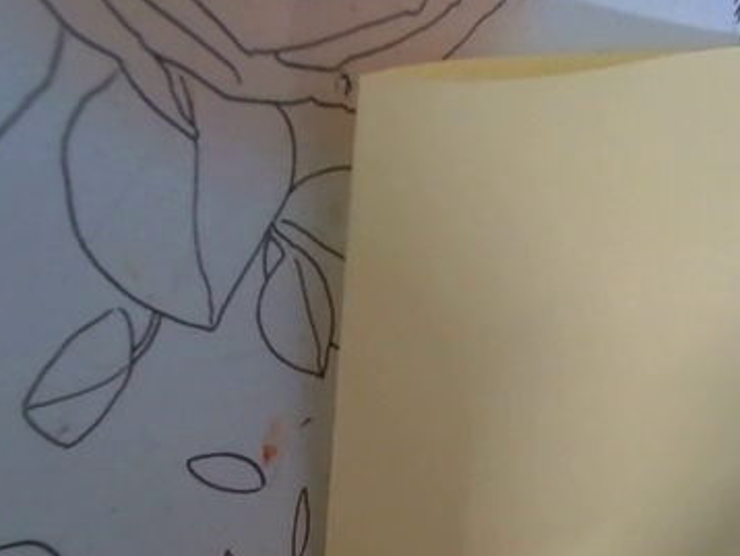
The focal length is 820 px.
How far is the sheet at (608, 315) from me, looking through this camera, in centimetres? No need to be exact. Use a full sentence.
The sheet at (608, 315) has a depth from the camera of 8cm.
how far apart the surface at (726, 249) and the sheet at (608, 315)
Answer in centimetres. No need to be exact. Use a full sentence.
The surface at (726, 249) and the sheet at (608, 315) are 2cm apart.
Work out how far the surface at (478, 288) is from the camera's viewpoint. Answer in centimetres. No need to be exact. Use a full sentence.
The camera is separated from the surface at (478, 288) by 7cm.
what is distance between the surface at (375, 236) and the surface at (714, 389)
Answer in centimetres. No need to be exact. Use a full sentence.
distance from the surface at (375, 236) to the surface at (714, 389) is roughly 6cm
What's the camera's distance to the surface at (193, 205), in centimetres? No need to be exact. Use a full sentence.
The z-distance from the camera to the surface at (193, 205) is 6cm.
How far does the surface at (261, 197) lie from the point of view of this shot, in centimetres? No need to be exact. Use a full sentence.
From the lens, the surface at (261, 197) is about 6cm away.
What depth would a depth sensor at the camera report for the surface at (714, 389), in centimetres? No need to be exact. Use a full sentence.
The scene depth at the surface at (714, 389) is 10cm.
